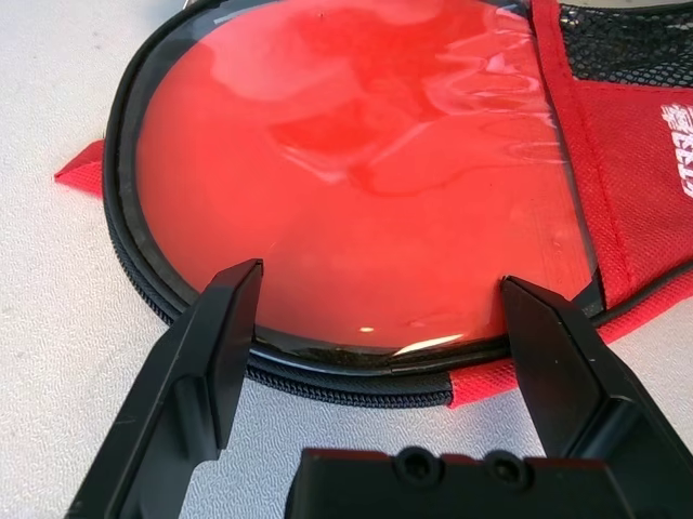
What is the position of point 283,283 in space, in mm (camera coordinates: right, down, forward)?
(-20, 7, 138)

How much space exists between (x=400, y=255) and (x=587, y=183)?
0.074 m

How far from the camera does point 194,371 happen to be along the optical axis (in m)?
0.075

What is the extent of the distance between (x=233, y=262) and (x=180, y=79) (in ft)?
0.265

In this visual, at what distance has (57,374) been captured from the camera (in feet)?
0.451

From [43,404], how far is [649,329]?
7.80 inches

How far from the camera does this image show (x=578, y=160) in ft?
0.512

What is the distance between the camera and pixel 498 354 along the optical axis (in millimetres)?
126

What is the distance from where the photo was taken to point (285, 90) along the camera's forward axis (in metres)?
0.171

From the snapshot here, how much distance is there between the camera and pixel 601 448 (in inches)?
3.15

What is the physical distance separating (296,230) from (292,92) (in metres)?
0.062

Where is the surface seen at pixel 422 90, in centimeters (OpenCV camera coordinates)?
(3.1, -6.9, 17.1)

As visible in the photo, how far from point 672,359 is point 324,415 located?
114 mm

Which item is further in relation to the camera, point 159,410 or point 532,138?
point 532,138

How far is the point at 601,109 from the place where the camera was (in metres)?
0.164

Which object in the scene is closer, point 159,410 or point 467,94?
point 159,410

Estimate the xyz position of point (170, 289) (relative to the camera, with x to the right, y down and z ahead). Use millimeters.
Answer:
(-53, 8, 129)

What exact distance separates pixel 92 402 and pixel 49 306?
3.9 centimetres

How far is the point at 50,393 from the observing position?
13.5 cm

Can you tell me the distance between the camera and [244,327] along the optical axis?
10.6 centimetres

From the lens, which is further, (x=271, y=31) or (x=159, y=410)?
(x=271, y=31)
